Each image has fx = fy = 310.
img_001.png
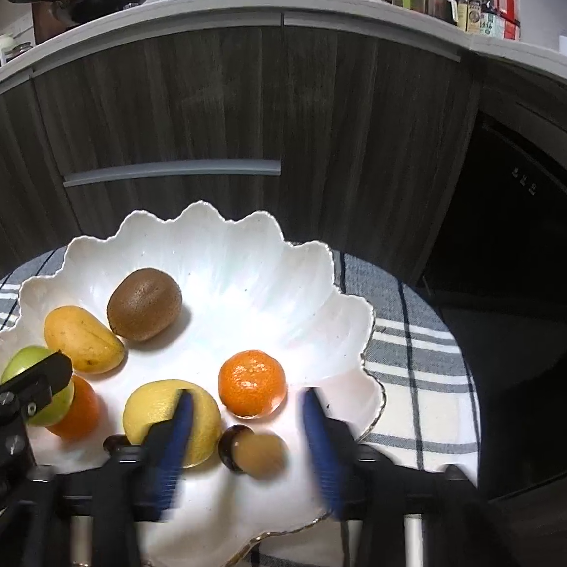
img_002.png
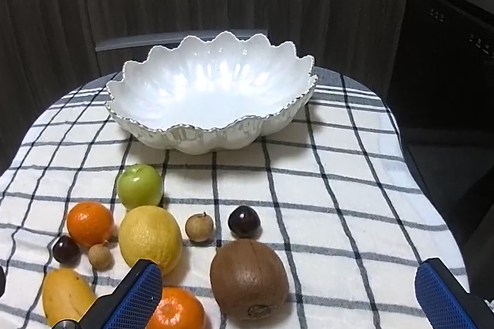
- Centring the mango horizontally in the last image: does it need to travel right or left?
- right
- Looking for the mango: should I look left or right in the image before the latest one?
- left
